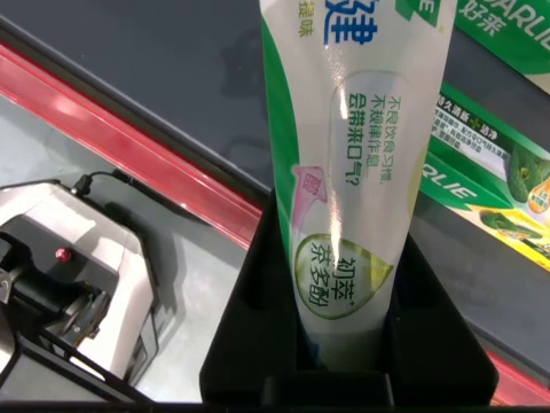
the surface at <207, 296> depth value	104.0 centimetres
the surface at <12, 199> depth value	88.1 centimetres
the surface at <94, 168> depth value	107.2 centimetres
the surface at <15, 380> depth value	29.9 centimetres
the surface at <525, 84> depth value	20.0 centimetres
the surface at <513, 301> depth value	19.3 centimetres
